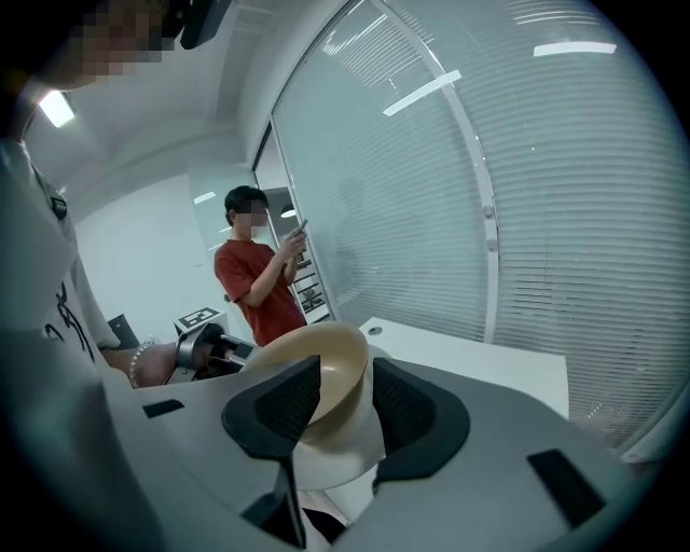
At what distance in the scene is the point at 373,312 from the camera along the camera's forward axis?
0.940 metres

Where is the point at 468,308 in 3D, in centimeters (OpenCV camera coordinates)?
(45.5, 12.7, 51.3)

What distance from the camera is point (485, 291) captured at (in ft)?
1.460

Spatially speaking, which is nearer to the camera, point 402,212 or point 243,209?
point 402,212

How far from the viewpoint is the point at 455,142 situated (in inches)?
13.77

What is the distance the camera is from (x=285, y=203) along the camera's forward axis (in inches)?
83.13

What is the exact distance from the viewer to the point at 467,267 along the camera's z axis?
18.70 inches

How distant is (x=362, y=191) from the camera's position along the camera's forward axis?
2.236 ft

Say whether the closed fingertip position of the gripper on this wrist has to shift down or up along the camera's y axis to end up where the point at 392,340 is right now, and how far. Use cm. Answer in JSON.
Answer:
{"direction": "down", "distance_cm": 20.8}

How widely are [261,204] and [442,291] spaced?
0.943 m

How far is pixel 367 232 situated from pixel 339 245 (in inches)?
9.43

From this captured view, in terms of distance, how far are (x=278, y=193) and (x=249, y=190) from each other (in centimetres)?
156.4

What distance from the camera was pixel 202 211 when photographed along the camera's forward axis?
145.0 centimetres

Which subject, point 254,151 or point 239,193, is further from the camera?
point 254,151

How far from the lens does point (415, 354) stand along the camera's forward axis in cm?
50.1

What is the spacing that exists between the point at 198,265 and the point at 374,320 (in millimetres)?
1972

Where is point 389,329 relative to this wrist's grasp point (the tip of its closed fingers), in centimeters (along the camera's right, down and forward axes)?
(20.0, 18.7, 57.1)

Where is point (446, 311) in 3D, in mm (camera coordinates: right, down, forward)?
(409, 147, 587)

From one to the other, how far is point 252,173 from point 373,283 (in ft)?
6.736

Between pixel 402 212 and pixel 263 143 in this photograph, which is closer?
pixel 402 212

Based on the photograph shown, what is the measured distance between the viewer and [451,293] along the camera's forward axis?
0.551 meters

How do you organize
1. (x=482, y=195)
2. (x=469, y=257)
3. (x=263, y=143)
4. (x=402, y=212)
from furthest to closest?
(x=263, y=143)
(x=402, y=212)
(x=469, y=257)
(x=482, y=195)

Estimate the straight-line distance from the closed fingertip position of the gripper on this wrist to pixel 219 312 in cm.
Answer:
19.5

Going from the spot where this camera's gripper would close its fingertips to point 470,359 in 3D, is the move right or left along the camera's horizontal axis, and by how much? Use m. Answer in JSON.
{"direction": "right", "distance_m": 0.388}

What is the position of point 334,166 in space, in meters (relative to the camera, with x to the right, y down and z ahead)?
(-0.055, -0.548, 0.735)

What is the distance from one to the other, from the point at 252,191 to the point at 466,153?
0.920 m

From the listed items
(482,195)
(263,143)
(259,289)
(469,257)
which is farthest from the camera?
(263,143)
